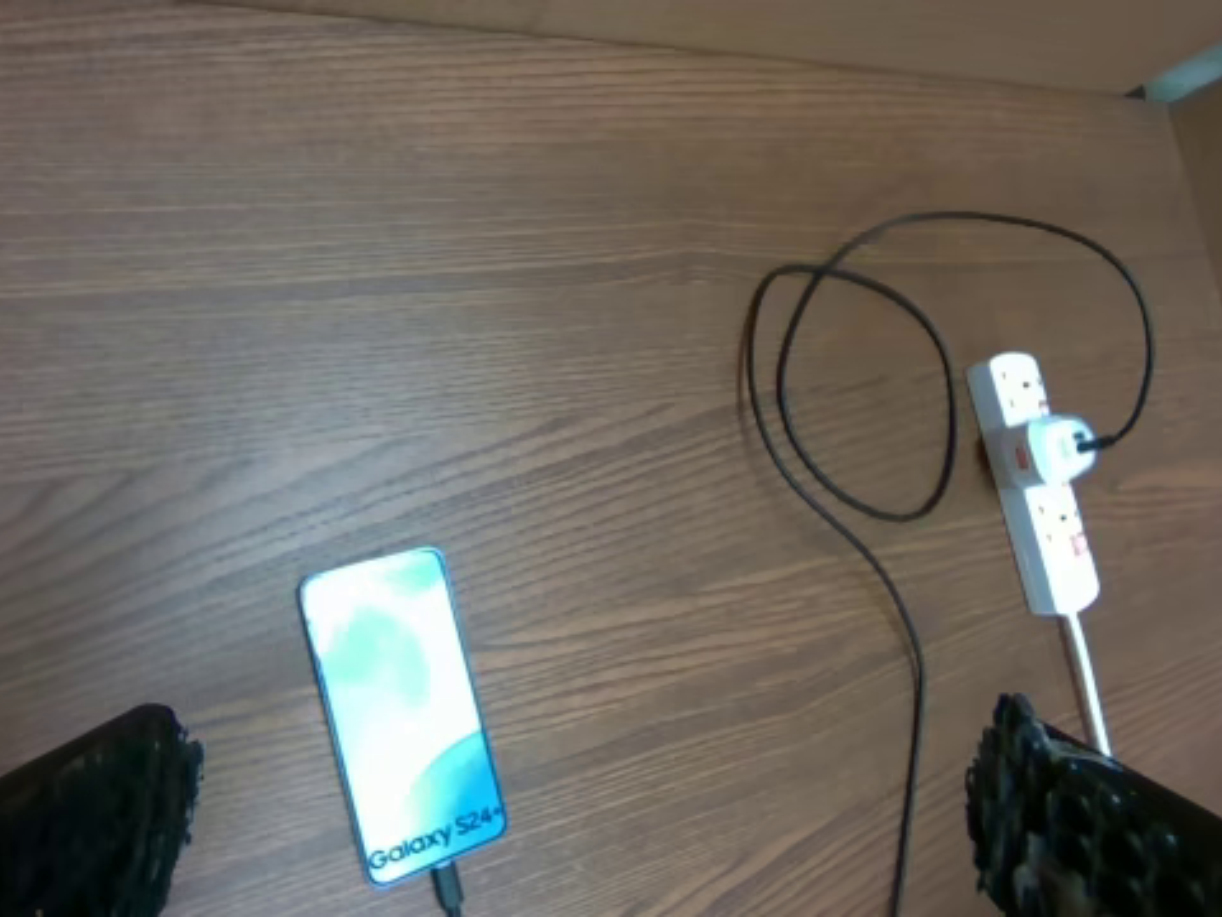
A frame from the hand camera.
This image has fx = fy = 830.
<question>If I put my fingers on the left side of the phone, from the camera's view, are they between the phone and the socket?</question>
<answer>No.</answer>
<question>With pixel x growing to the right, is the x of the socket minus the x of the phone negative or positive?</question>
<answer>Positive.</answer>
